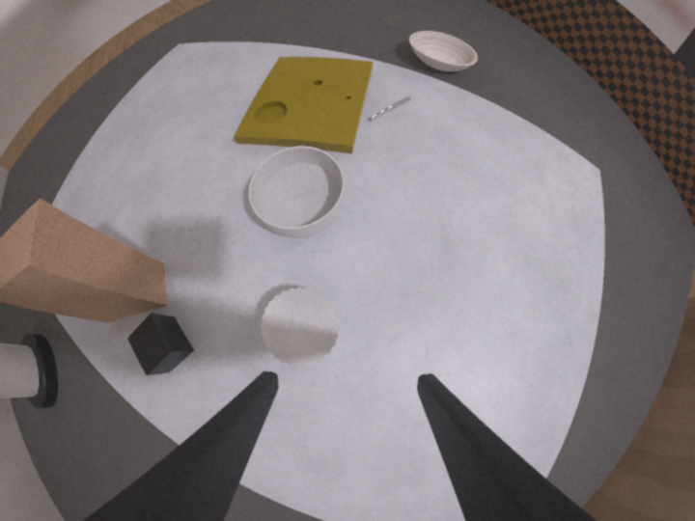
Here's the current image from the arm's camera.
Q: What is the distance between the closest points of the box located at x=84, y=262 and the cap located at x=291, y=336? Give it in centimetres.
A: 8.8 cm
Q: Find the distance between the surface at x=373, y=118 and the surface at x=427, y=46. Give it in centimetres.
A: 16.3 cm
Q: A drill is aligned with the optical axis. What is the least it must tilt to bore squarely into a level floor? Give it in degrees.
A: 15 degrees
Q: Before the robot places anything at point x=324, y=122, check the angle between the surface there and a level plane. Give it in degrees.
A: 0 degrees
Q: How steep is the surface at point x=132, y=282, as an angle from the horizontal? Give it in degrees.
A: 90 degrees
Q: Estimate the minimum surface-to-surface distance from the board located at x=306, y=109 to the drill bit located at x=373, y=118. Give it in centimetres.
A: 0.7 cm
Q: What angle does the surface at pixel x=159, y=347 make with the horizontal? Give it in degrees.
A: 0 degrees
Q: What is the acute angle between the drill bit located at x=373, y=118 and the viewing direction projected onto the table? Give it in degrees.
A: 50 degrees
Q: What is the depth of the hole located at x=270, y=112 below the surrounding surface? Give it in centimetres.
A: 0.7 cm
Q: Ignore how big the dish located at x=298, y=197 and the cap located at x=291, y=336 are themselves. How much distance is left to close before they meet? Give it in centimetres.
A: 3.8 cm
